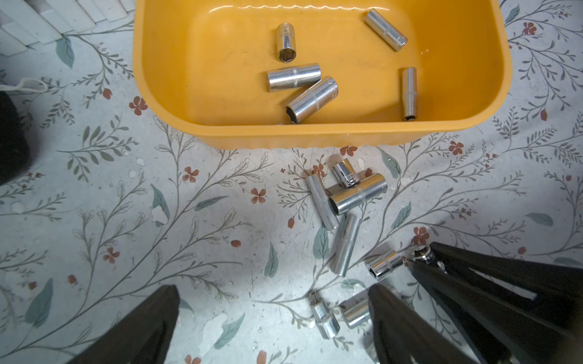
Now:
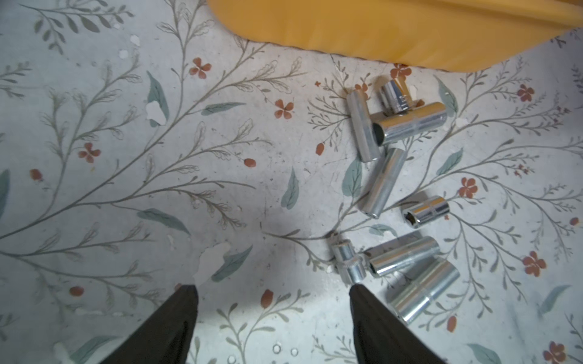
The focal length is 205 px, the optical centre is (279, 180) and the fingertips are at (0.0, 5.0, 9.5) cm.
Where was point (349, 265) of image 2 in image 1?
[324, 323]
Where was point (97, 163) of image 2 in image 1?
[117, 262]
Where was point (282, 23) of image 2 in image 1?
[246, 141]
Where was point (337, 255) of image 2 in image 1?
[315, 312]
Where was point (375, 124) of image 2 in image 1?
[330, 199]
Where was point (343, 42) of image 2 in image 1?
[296, 142]
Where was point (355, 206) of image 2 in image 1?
[326, 266]
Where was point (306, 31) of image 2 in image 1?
[266, 142]
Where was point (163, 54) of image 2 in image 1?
[161, 168]
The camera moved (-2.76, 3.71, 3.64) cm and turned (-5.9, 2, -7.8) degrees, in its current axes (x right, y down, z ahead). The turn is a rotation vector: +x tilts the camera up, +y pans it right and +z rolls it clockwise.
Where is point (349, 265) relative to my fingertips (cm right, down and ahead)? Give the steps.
In image 1: (324, 323)
Lens distortion: small
Without the rotation = (324, 323) rotated by (5.9, -2, 7.8) degrees = (297, 297)
Parallax in x = 297 - 349 = -52 px
Pixels from centre = 297 - 279 = 18 px
Depth = (focal length × move right - pixels from centre × move ahead) / parallax = (205 × (-2.76) - 18 × 3.64) / (-52) = (-565.8 - 65.52) / (-52) = -631.32 / (-52) = 12.1 cm
Right of the camera ≈ 4.2 cm
Down from the camera ≈ 4.8 cm
Offset = (right, down, depth) - fingertips = (4.2, 4.8, 12.1) - (0.0, 5.0, 9.5) = (4.2, -0.2, 2.6) cm
Between the fingers? no
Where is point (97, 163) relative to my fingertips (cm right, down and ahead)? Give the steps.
In image 1: (117, 262)
Lens distortion: small, but non-square pixels can throw off triangulation
Depth ≈ 12.8 cm
Right of the camera = (x - centre x) × depth / focal length = (97 - 279) × 12.8 / 205 = -11.4 cm
Down from the camera = (y - centre y) × depth / focal length = (163 - 180) × 12.8 / 205 = -1.1 cm
Offset = (right, down, depth) - fingertips = (-11.4, -1.1, 12.8) - (0.0, 5.0, 9.5) = (-11.4, -6.1, 3.3) cm
Between the fingers? no
